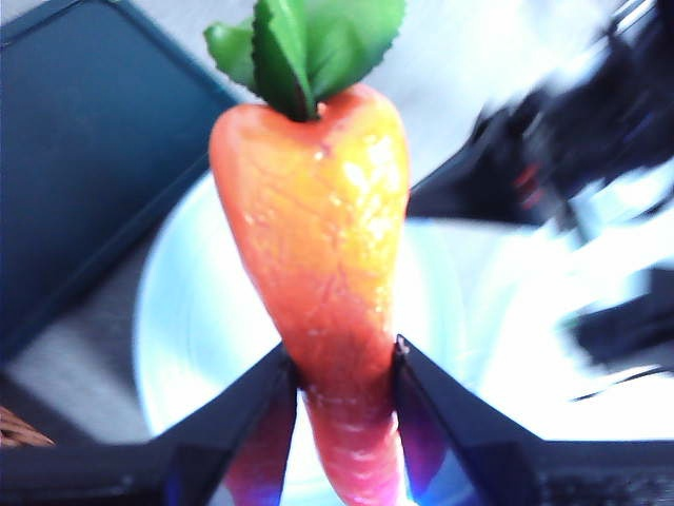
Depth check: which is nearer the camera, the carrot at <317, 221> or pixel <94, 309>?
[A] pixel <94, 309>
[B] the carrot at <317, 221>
[B] the carrot at <317, 221>
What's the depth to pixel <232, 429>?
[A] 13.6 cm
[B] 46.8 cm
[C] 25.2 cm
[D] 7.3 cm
[D] 7.3 cm
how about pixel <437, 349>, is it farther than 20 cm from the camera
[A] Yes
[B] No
[A] Yes
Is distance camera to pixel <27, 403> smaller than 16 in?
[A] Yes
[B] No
[A] Yes
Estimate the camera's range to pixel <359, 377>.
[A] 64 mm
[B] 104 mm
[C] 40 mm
[B] 104 mm
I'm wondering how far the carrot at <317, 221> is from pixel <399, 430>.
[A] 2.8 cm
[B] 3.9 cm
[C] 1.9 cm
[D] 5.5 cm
[B] 3.9 cm
